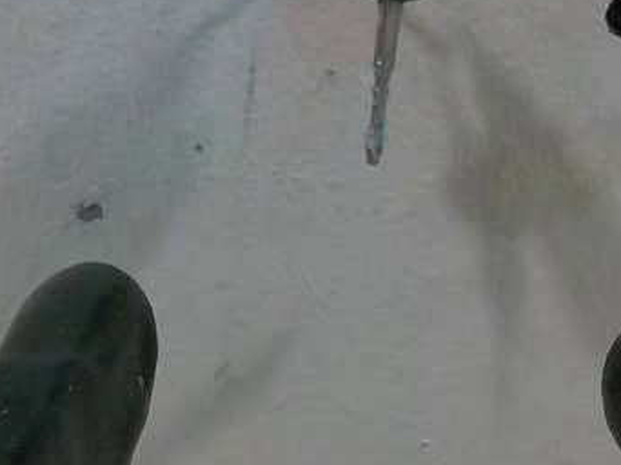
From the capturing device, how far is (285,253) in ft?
0.90

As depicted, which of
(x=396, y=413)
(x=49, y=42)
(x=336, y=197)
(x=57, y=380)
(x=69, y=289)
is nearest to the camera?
(x=57, y=380)

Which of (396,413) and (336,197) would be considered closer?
(336,197)

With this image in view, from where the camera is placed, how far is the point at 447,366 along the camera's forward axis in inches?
12.44

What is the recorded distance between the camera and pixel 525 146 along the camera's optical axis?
0.928ft

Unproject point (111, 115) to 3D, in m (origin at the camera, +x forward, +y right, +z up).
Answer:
(0.239, -0.062, 0.036)

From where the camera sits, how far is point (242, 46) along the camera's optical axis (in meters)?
0.24

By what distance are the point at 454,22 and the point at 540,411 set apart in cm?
18.7

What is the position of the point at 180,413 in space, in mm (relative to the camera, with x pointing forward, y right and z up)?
(290, -51, -72)

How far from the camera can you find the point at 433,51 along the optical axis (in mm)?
259

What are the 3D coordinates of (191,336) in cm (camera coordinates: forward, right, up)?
(27.8, -4.4, -4.0)

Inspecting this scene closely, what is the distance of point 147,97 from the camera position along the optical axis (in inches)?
9.46

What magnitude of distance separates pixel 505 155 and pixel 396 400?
0.11 m

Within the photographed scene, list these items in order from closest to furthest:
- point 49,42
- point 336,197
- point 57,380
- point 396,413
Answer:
point 57,380
point 49,42
point 336,197
point 396,413

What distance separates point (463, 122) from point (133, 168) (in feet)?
0.39

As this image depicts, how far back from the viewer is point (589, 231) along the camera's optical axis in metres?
0.31

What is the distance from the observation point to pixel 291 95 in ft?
0.83

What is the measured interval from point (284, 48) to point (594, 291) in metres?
0.17

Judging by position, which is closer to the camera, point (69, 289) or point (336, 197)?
point (69, 289)

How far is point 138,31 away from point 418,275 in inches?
5.40

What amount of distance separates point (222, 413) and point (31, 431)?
0.24m

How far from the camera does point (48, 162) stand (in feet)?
0.79
